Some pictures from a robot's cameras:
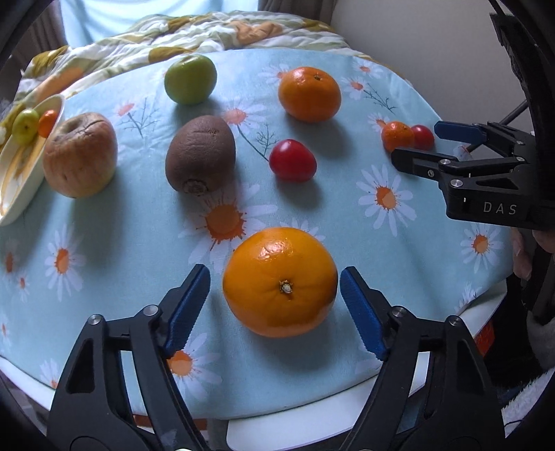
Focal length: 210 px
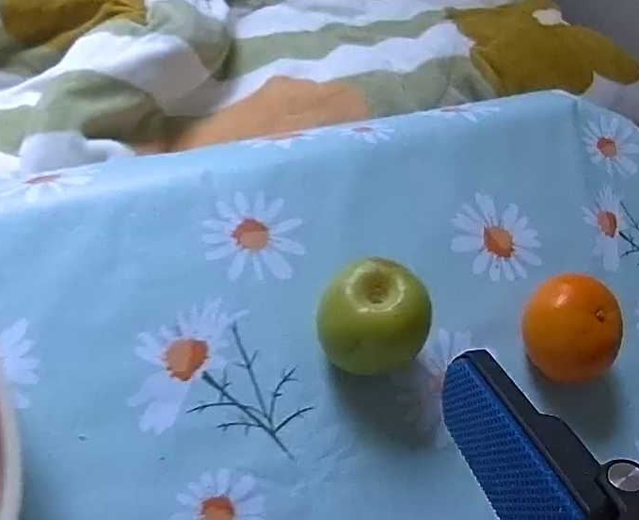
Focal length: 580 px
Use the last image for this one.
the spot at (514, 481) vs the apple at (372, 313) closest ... the spot at (514, 481)
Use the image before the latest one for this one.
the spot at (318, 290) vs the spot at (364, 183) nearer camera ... the spot at (318, 290)
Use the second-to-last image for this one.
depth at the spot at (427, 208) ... 0.172 m
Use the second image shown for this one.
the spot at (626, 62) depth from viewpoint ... 0.597 m
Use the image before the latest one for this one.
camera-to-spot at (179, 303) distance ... 0.077 m
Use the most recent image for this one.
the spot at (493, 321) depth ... 0.310 m
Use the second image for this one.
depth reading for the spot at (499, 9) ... 0.696 m
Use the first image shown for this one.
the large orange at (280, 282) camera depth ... 0.086 m
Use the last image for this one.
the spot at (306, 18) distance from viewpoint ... 0.693 m
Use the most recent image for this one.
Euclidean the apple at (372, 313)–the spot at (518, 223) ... 0.151 m
